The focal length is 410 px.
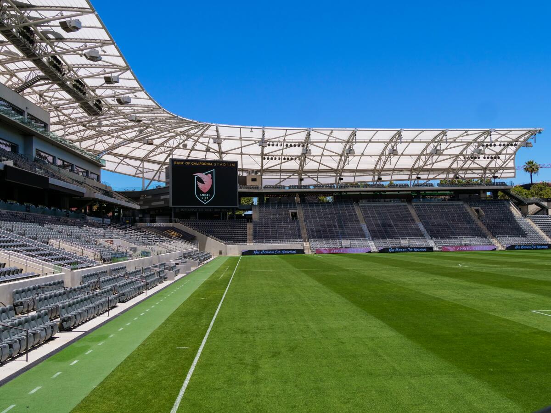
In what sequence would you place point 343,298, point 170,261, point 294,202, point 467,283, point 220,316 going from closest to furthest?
point 220,316 < point 343,298 < point 467,283 < point 170,261 < point 294,202

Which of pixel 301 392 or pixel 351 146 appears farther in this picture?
pixel 351 146

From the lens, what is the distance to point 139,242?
3903 cm

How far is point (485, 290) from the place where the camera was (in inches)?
743

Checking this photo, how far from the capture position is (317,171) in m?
67.2

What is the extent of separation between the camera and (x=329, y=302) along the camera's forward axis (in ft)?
54.5

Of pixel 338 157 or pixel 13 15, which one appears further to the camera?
pixel 338 157

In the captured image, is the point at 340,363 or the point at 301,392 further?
the point at 340,363

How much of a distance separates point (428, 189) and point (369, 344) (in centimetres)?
6361

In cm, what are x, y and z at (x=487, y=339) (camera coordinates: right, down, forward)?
(554, 348, 1062)

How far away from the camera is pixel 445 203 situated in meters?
70.1

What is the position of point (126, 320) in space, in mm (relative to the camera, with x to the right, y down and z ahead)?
(-5208, 3988, 14227)

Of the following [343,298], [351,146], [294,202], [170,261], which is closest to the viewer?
[343,298]

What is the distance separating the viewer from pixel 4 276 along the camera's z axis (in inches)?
583

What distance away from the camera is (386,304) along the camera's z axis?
15797 millimetres

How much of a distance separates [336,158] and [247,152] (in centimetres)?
1416

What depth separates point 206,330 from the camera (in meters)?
12.4

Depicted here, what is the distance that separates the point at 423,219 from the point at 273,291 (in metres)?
51.4

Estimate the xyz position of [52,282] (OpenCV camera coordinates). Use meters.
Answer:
(-8.47, 2.90, 15.46)

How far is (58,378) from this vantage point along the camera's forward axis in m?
8.49

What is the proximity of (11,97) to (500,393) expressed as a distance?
38279mm

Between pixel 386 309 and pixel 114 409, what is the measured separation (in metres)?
10.5

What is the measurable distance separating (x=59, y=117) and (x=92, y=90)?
10.1m
